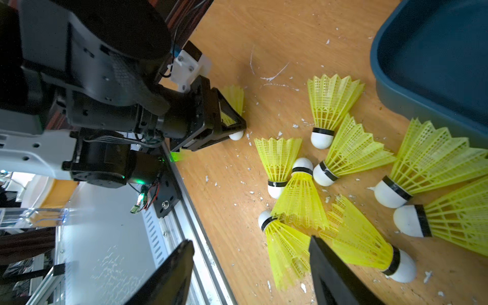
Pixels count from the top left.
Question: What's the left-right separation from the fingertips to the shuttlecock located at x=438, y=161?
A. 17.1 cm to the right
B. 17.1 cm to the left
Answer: A. 17.1 cm to the right

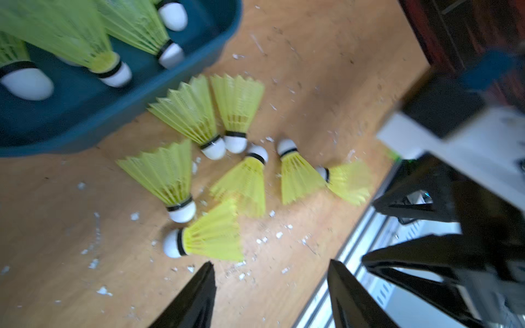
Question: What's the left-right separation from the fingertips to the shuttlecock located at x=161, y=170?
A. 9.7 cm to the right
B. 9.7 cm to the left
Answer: B. 9.7 cm to the left

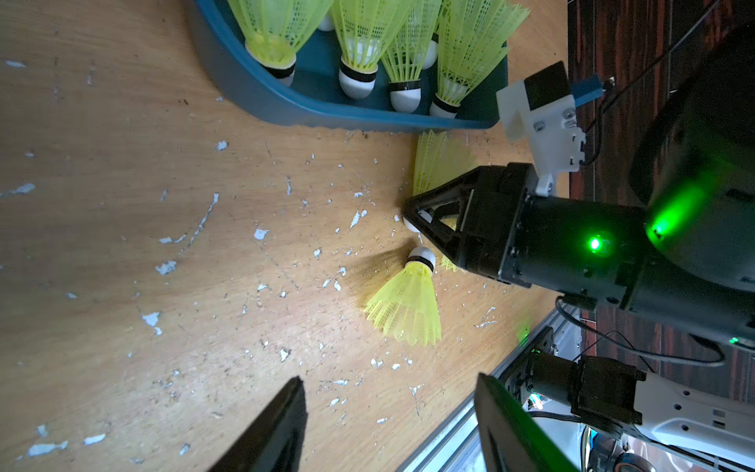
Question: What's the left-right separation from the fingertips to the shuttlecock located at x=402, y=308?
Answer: 1.7 cm to the right

